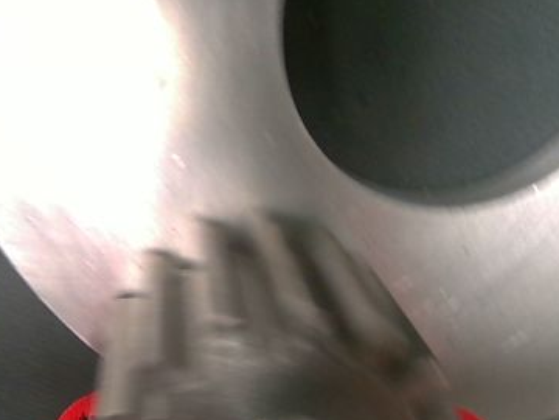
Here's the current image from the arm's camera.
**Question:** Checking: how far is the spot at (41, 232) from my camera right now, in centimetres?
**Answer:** Looks like 8.1 centimetres.

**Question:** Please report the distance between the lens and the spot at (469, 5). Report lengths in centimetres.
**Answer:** Approximately 8.9 centimetres.

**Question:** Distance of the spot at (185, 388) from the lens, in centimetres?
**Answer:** I'd say 6.3 centimetres.

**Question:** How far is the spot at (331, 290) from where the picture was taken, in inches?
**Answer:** It's about 2.9 inches away.

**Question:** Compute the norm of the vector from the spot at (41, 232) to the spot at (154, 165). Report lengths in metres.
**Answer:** 0.019 metres or so.

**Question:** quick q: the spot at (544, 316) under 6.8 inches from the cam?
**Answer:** yep

